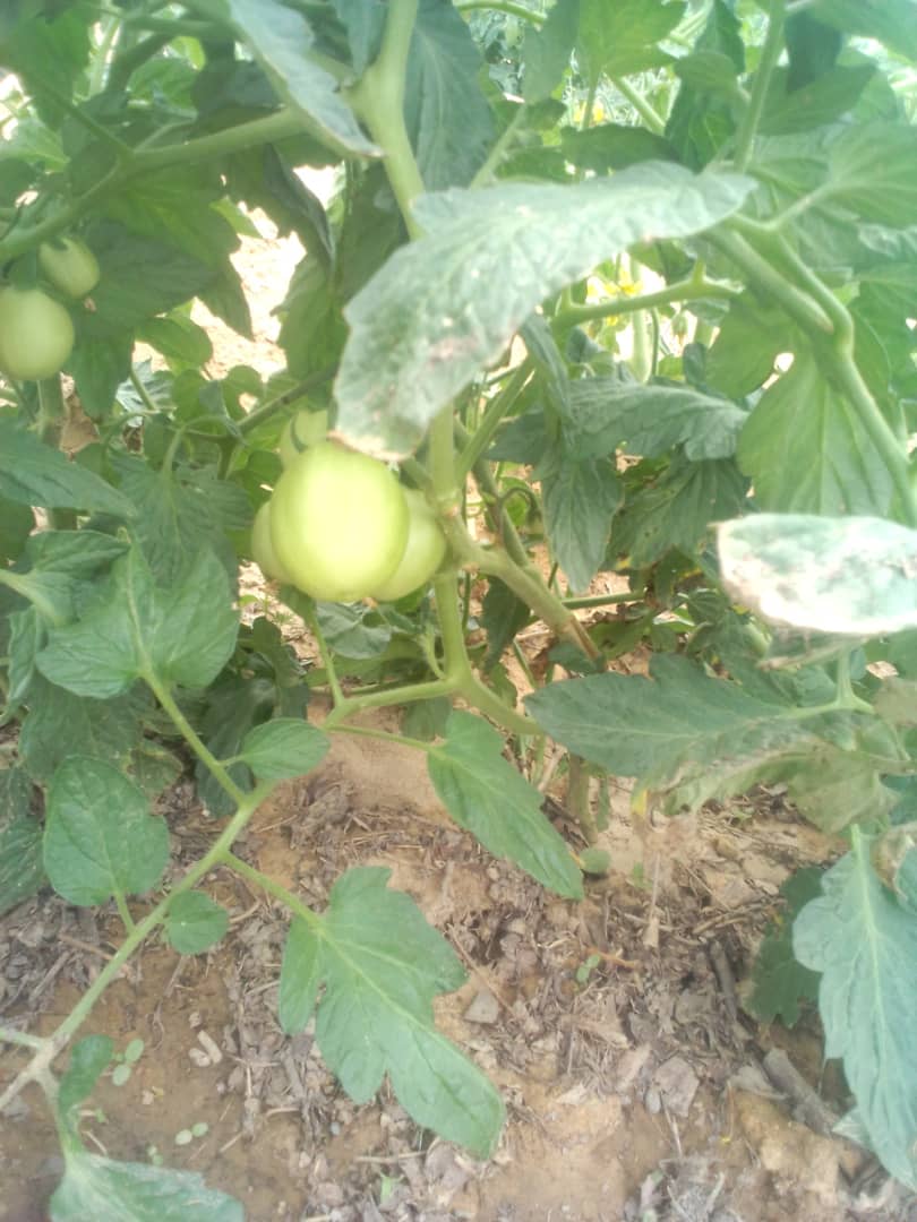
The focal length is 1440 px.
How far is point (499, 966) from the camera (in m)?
0.720
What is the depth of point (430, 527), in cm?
55.4
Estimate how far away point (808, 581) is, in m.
0.375
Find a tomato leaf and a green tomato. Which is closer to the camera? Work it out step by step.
Tomato leaf: at (456, 265), depth ≈ 36.7 cm
Green tomato: at (337, 523), depth ≈ 48.6 cm
Depths: 36.7 < 48.6
Closer to the camera: tomato leaf
